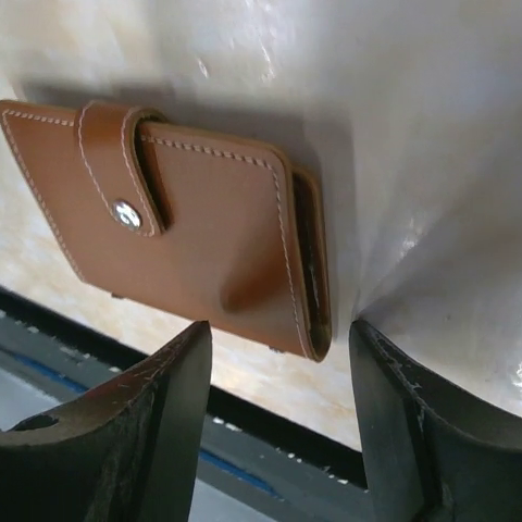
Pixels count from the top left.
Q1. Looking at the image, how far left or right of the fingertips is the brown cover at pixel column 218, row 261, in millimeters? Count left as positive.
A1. +18

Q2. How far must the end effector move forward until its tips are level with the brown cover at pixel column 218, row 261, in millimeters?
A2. 9

